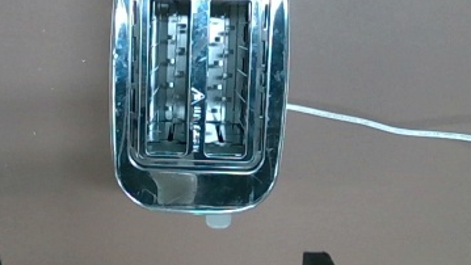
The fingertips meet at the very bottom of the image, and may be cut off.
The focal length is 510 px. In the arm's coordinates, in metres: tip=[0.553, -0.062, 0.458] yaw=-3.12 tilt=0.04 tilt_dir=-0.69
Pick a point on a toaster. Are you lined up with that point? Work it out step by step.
Toaster: pixel (197, 91)
Spot straight below the gripper: (184, 107)
Error right in the picture ≈ 0.013 m
Error up in the picture ≈ 0.023 m
Picture right, in the arm's axes = (cos(yaw), sin(yaw)) = (cos(-3.12), sin(-3.12)) = (-1.000, -0.022)
Picture up, in the arm's axes = (-sin(yaw), cos(yaw)) = (0.022, -1.000)
Move = error right × picture right + error up × picture up = 0.013 × (-1.000, -0.022) + 0.023 × (0.022, -1.000) = (-0.012, -0.023) m
Goal = tip + move = (0.553, -0.062) + (-0.012, -0.023) = (0.541, -0.085) m
Distance to move = √((-0.012)² + (-0.023)²) = 0.026 m
Lined up (within 0.02 m)? 0.026 ≥ 0.02, so no
